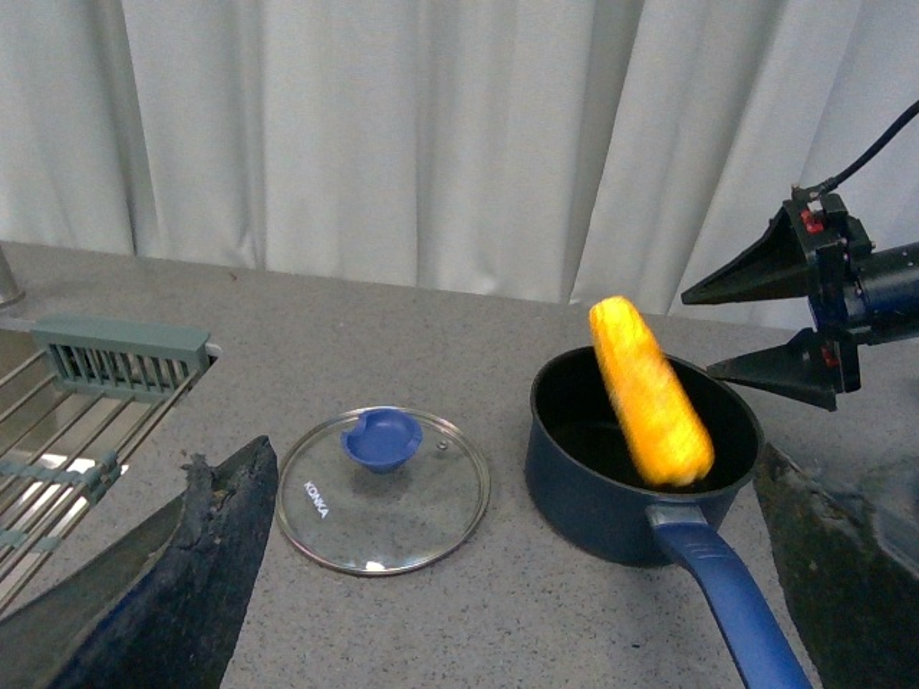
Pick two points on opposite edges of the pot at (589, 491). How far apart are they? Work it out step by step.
Actual size ≈ 12.8 cm
Edges: (643, 566), (758, 425)
Apparent size = √((758 - 643)² + (566 - 425)²) = 182 px
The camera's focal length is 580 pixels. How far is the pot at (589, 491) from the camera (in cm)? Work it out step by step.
Distance from the camera = focal length × actual size / apparent size = 580 × 12.8 / 182 = 40.8 cm
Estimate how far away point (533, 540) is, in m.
0.423
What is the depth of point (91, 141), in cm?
69.1
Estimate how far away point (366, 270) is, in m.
0.738
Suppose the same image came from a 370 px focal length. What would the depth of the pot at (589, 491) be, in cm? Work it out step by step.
Distance from the camera = focal length × actual size / apparent size = 370 × 12.8 / 182 = 26.0 cm
